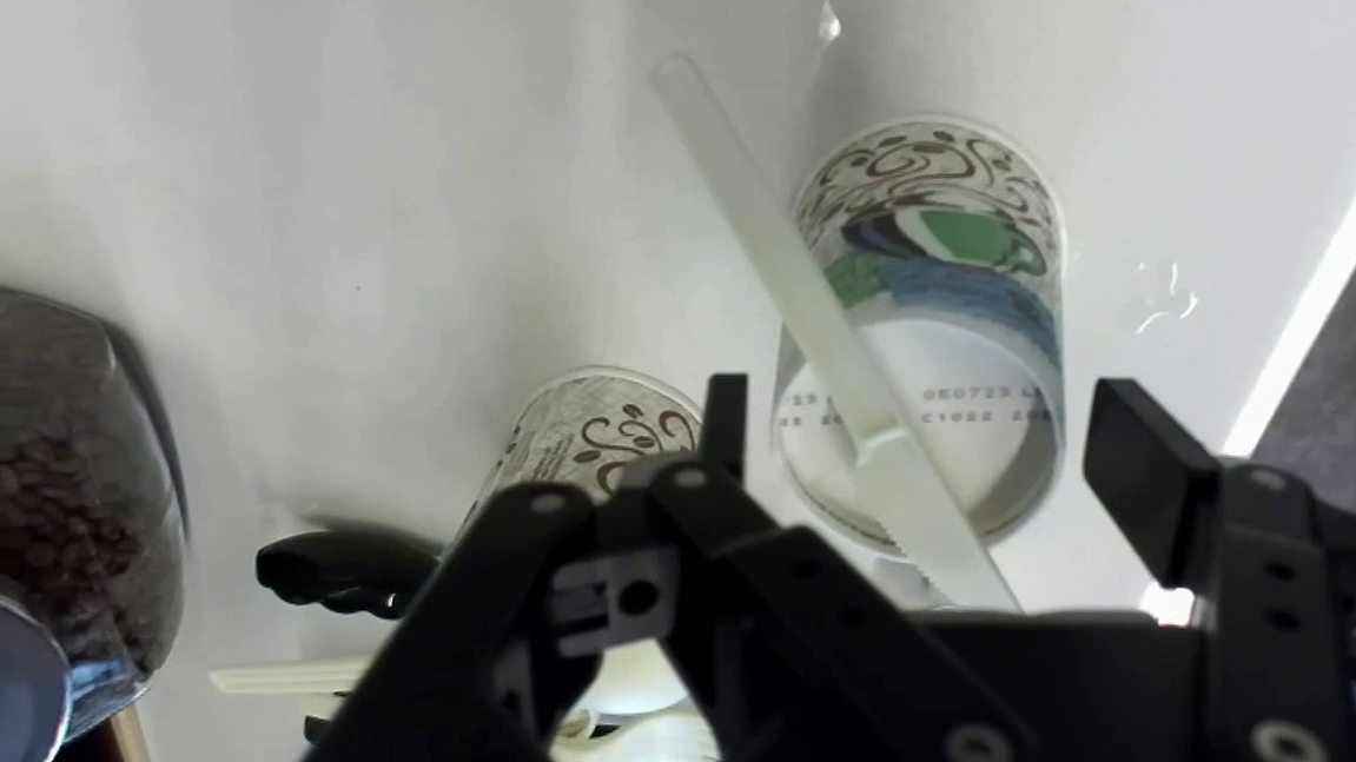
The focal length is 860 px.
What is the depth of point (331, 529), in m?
0.39
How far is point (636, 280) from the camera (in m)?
0.30
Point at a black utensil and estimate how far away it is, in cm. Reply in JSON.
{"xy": [343, 571], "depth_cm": 35.8}
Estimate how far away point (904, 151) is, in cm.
24.3
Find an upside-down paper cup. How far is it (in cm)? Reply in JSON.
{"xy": [972, 238], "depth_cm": 19.6}
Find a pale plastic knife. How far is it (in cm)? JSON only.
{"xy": [813, 303], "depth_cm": 16.4}
